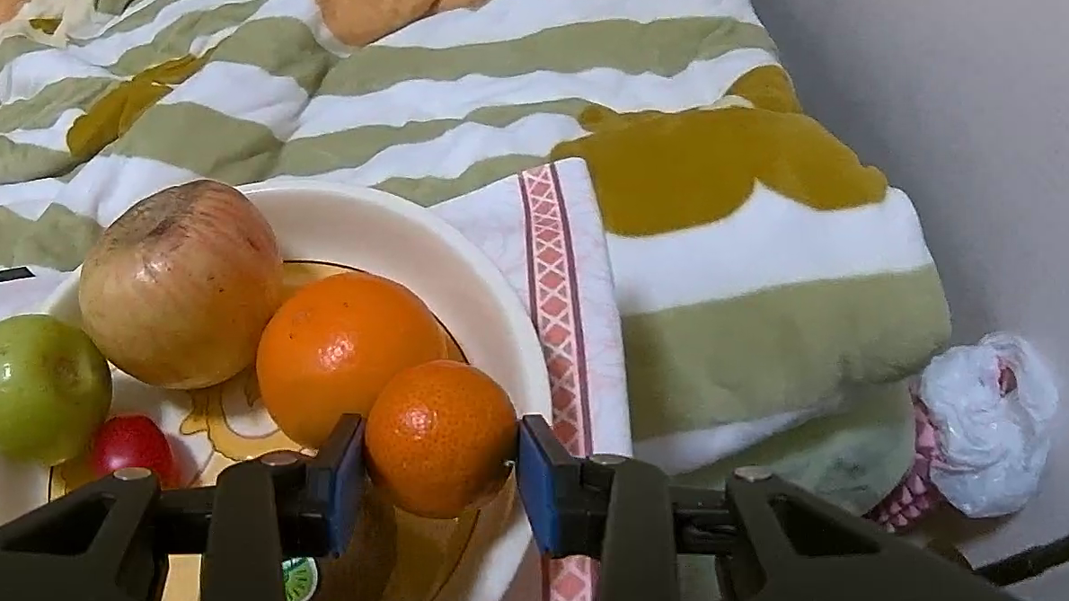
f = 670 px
Query: If the items were listed from top to bottom as they appear in the image, would the large apple at x=181, y=284 come after the small mandarin at x=440, y=437?
1: no
2: yes
Result: 1
Query: A robot reported the large apple at x=181, y=284 as the less distant object compared with the small mandarin at x=440, y=437. Was that report accurate?
1: no
2: yes
Result: 1
Query: The arm nudges the large apple at x=181, y=284 directly toward the small mandarin at x=440, y=437. In which image direction does the large apple at x=181, y=284 move, left or right?
1: left
2: right
Result: 2
Query: If the robot visits the small mandarin at x=440, y=437 first and then the large apple at x=181, y=284, which way does it travel between them, right or left?
1: right
2: left
Result: 2
Query: If the gripper always grabs whichever remaining object is closest to the camera, would it grab the large apple at x=181, y=284 later than the small mandarin at x=440, y=437?
1: yes
2: no
Result: 1
